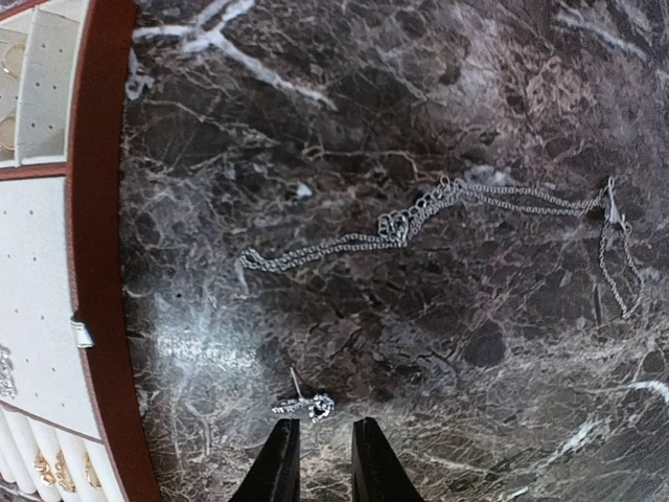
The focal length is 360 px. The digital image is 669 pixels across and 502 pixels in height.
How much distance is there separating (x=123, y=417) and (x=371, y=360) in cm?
9.2

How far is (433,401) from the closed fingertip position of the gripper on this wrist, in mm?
43

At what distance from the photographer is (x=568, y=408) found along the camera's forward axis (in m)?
0.115

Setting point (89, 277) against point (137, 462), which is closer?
point (89, 277)

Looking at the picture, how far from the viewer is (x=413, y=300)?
10.8 centimetres

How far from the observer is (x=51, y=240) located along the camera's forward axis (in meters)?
0.083

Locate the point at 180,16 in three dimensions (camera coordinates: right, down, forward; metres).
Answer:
(-0.047, -0.077, 0.093)

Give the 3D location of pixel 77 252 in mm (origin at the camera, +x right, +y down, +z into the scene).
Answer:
(-70, 0, 85)

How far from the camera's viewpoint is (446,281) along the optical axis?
0.349 feet

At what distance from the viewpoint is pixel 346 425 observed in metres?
0.117

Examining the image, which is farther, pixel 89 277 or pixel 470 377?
pixel 470 377

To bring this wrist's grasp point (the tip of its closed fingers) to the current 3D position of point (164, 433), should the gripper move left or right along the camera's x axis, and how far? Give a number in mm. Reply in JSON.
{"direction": "left", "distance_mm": 64}

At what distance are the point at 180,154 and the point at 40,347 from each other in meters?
0.080

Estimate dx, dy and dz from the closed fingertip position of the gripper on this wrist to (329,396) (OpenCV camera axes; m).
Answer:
(0.001, -0.003, 0.021)

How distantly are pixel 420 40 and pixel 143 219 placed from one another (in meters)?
0.103

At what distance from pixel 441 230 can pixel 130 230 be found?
0.325ft

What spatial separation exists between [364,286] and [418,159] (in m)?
0.041

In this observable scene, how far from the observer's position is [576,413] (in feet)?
0.378

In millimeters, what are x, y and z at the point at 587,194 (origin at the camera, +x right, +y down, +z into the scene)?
(91, -20, 100)

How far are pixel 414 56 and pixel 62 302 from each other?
0.128 meters

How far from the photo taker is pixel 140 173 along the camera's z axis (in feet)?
0.337

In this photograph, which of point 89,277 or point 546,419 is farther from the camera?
point 546,419

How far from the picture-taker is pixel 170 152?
10.1cm

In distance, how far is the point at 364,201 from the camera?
4.05 inches

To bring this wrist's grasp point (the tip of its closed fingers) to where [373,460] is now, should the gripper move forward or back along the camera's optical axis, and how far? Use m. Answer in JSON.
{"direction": "back", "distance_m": 0.024}
